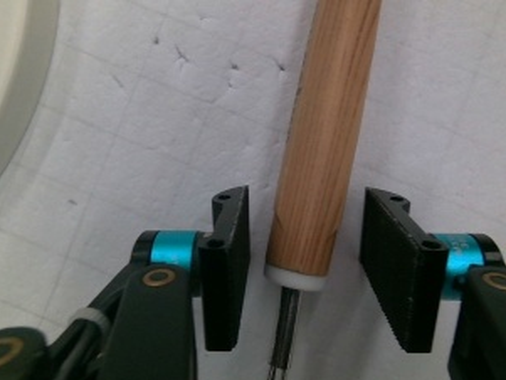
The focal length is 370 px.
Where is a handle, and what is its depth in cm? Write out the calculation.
Position in the image: (328, 126)
Edge pixels: (290, 129), (356, 141)
Span in the image = sqrt((356 - 290)^2 + (141 - 129)^2) = 67 px
True span: about 1.7 cm
Depth = focal length * true span / span in the image = 370 * 1.7 / 67 = 9.4 cm
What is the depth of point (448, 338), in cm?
10.8
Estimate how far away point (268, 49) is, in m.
0.11
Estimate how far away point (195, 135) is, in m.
0.11
